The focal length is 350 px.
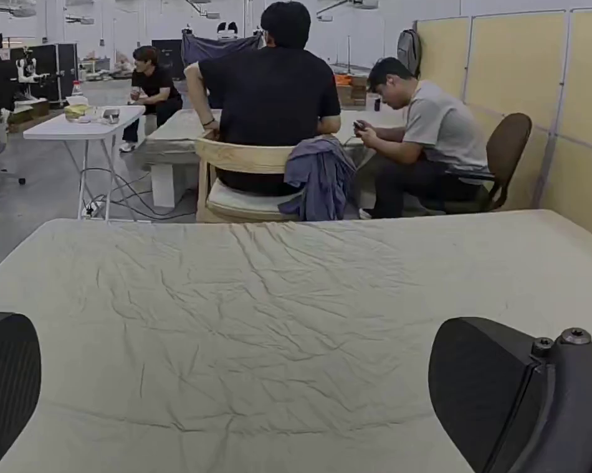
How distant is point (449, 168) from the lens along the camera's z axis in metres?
1.55

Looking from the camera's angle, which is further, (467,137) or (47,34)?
(47,34)

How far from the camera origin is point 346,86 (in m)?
6.10

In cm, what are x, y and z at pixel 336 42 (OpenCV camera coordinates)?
(94.0, -383.6, 639.1)

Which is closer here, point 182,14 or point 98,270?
point 98,270

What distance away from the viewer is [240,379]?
0.62 meters

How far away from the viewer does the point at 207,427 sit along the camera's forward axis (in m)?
0.52

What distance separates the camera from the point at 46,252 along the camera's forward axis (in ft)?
2.75

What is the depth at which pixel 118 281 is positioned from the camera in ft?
2.63

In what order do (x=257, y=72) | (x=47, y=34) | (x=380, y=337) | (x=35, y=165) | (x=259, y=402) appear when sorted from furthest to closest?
(x=47, y=34)
(x=35, y=165)
(x=257, y=72)
(x=380, y=337)
(x=259, y=402)

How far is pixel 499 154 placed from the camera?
1.63 m

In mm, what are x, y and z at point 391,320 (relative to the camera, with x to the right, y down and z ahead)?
(214, 193, 782)

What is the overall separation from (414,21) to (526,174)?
79.28 inches

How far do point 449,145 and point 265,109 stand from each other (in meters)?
0.90

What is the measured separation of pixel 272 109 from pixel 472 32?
1957mm

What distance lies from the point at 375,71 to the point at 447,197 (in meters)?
0.74

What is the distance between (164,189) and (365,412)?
194.2 cm

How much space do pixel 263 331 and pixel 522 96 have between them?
6.659 feet

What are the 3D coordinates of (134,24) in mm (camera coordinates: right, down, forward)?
(-3301, -4291, 5815)

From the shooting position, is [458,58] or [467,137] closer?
[467,137]

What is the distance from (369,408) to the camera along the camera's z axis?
1.910ft

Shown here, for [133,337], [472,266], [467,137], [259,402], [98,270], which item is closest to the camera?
[259,402]

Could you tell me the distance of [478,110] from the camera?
7.291ft
